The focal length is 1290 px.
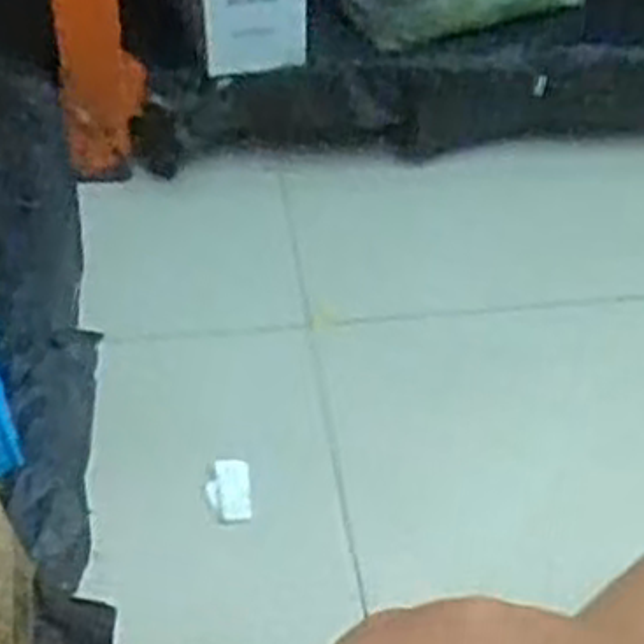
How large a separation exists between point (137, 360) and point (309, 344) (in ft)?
0.65

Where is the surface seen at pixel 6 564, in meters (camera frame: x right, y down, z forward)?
(-0.246, 0.189, 1.013)

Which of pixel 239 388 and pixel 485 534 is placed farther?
pixel 485 534

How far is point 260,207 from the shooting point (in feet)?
5.09

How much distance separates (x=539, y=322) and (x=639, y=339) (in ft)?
0.49

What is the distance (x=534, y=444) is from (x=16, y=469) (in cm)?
73.1

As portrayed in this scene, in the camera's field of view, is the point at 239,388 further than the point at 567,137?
No

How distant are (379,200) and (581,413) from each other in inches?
14.69

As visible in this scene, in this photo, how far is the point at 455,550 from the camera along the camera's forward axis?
1.70 m

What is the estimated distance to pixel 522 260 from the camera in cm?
155.0

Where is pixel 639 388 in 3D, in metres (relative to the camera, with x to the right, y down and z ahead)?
(0.407, 0.085, 1.644)

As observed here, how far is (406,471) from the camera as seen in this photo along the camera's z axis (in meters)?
1.62

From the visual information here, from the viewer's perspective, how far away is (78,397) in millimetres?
1263

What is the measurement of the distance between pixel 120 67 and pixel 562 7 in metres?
0.56

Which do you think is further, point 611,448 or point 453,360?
point 611,448

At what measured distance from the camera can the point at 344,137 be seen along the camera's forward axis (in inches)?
66.85

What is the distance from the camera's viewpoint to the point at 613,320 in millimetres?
1544

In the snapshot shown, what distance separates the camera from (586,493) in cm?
173.2

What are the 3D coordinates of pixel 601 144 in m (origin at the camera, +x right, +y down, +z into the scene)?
(0.360, -0.229, 1.668)

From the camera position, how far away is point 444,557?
1.70 meters

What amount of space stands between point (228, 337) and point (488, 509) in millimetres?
438
